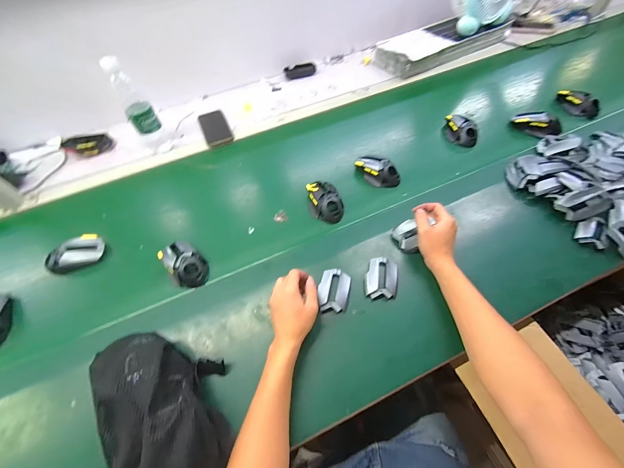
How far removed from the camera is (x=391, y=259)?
20.49 inches

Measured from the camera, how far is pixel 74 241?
0.561 meters

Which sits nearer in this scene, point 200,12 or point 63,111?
point 63,111

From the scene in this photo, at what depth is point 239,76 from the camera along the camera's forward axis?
1070 mm

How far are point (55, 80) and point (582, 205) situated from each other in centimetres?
137.2

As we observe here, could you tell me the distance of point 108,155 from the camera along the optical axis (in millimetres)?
750

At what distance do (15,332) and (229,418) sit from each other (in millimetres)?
450

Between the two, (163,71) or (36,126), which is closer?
(36,126)

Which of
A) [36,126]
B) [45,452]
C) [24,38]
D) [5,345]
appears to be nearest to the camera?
[45,452]

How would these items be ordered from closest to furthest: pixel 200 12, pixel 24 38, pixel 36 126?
pixel 24 38
pixel 36 126
pixel 200 12

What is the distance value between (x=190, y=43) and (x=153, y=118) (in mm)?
486

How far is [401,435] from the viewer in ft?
1.596

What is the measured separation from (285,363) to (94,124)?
1.034m

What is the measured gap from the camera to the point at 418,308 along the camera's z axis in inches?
18.66

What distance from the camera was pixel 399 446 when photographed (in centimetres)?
47.4

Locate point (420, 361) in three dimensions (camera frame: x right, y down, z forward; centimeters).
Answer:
(17.8, 21.0, 44.1)

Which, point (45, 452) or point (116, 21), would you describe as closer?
point (45, 452)

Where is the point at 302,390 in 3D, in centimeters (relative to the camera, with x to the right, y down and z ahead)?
(-1.5, 24.5, 42.3)

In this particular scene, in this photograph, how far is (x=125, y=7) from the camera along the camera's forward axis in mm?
829

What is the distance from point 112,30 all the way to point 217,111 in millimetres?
420

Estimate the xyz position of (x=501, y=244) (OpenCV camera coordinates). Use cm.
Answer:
(38.1, 2.2, 54.1)

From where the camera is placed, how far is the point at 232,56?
103.6cm

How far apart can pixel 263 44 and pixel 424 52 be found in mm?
601
